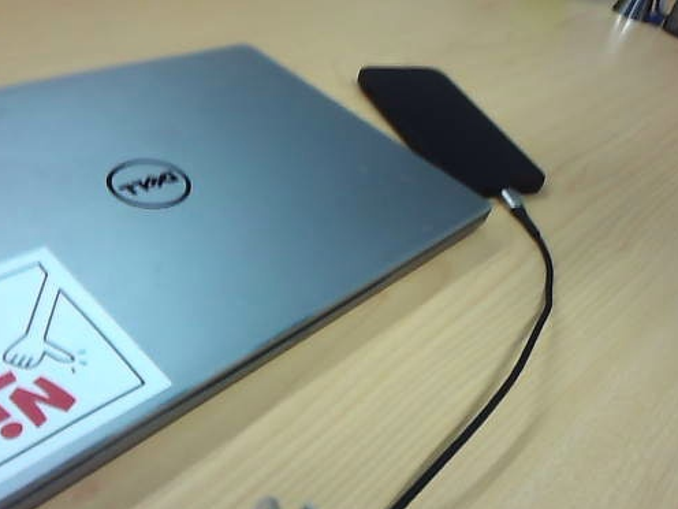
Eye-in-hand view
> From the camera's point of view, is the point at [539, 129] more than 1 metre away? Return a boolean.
False
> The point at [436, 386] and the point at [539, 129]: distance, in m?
It's about 0.311 metres.
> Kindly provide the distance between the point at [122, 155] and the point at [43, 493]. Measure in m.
I get 0.185 metres.
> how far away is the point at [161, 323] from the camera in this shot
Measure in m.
I'd say 0.249 metres.
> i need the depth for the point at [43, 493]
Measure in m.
Approximately 0.199 metres.
